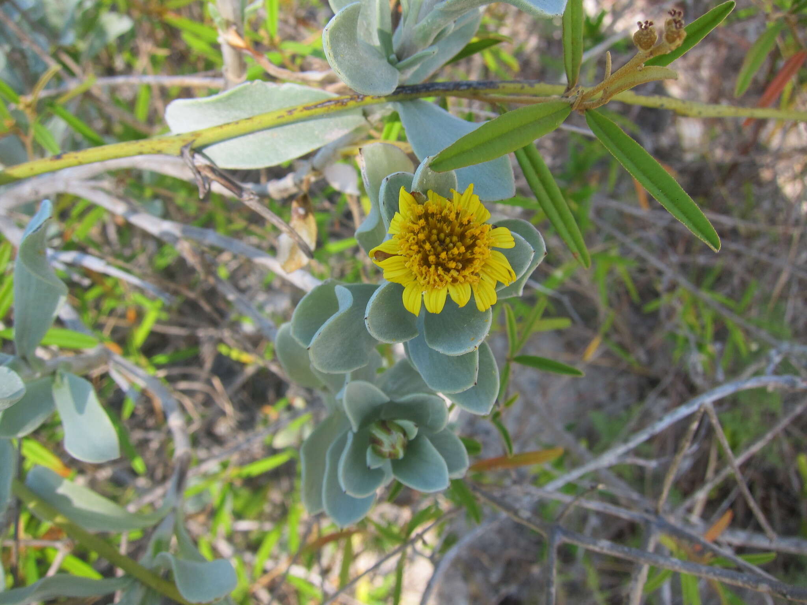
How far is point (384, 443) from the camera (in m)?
0.173
